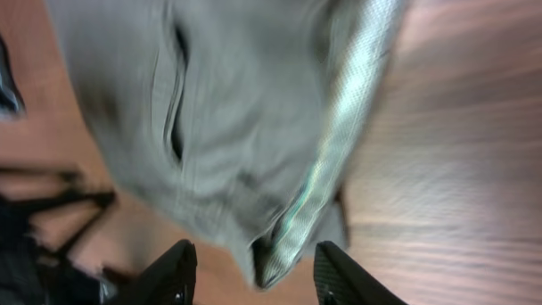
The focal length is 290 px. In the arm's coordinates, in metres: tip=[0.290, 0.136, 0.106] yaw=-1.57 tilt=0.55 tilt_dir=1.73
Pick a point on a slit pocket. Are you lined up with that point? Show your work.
Slit pocket: pixel (176, 106)
Going straight down, the gripper lands at: (350, 127)
Offset right in the picture ≈ -0.153 m
Offset up in the picture ≈ -0.017 m (measured in the arm's xy plane; from this camera angle, the point appears above the landing spot)
Picture right, in the arm's axes = (cos(yaw), sin(yaw)) = (cos(-1.57), sin(-1.57)) = (0.001, -1.000)
Picture up, in the arm's axes = (-sin(yaw), cos(yaw)) = (1.000, 0.001)
Move = offset right × picture right + offset up × picture up = -0.153 × (0.001, -1.000) + (-0.017) × (1.000, 0.001) = (-0.017, 0.153) m
Goal = tip + move = (0.290, 0.136) + (-0.017, 0.153) = (0.273, 0.289) m
Length of the move = √((-0.017)² + 0.153²) = 0.154 m
Lined up (within 0.02 m)? 0.154 ≥ 0.02, so no
